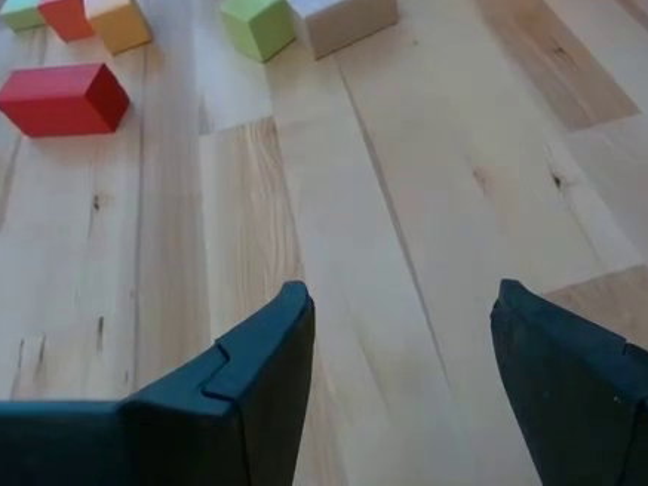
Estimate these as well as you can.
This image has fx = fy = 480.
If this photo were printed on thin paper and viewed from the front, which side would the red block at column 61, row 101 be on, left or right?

Left.

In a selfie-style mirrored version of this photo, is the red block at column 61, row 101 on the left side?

No.

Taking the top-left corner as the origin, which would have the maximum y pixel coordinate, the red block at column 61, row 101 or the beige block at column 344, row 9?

The red block.

